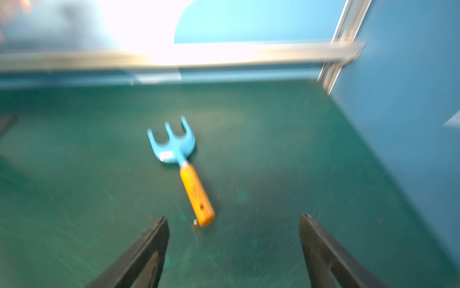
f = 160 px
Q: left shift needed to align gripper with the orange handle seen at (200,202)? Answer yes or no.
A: yes
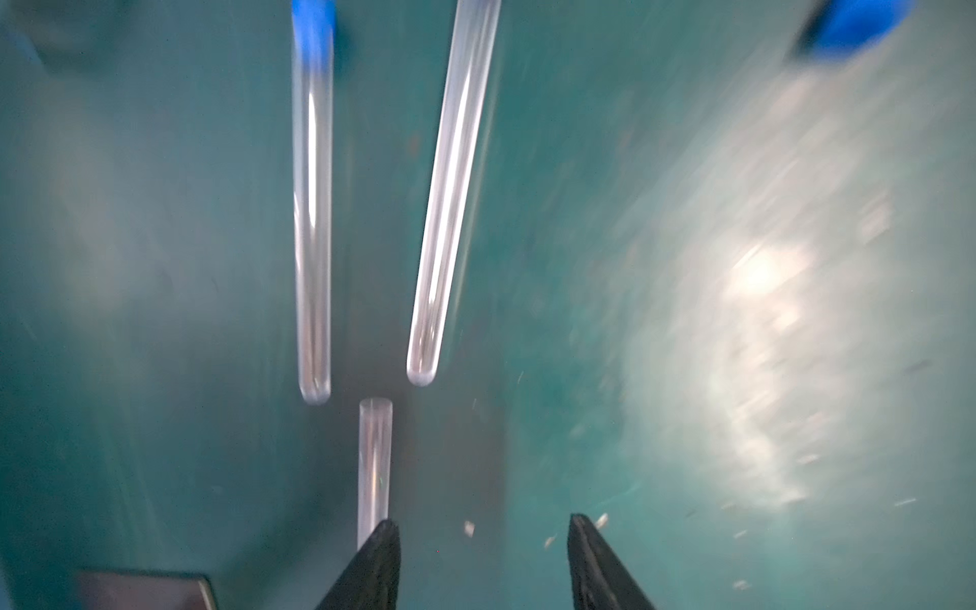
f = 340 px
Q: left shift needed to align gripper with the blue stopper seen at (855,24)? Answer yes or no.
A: no
